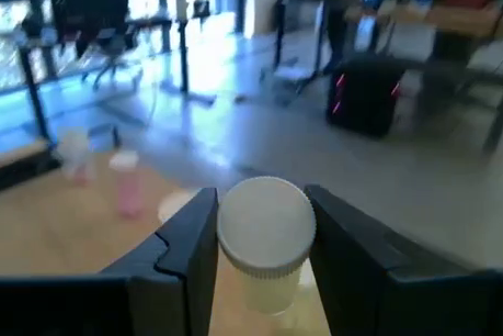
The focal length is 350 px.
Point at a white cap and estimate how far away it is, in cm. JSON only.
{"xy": [265, 227], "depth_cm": 8.8}
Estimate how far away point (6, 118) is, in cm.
281.9
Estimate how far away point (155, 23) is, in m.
2.90
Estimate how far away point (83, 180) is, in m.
0.42
